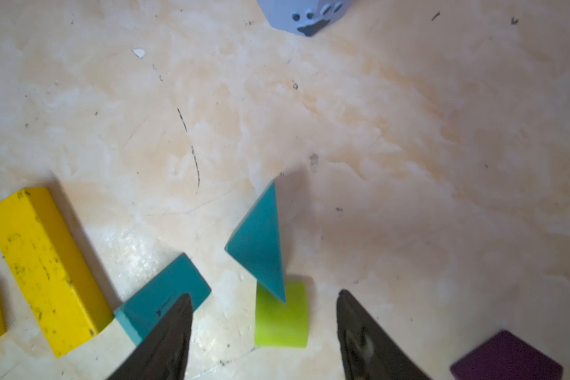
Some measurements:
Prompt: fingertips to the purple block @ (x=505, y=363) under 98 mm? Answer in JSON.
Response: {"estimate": false}

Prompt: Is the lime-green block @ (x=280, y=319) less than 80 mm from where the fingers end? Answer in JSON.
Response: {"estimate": true}

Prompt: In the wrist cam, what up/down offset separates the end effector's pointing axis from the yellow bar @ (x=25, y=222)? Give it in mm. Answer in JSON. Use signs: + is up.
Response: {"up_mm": 10}

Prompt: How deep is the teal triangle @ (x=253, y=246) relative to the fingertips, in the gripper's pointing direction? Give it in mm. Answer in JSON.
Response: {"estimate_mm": 25}

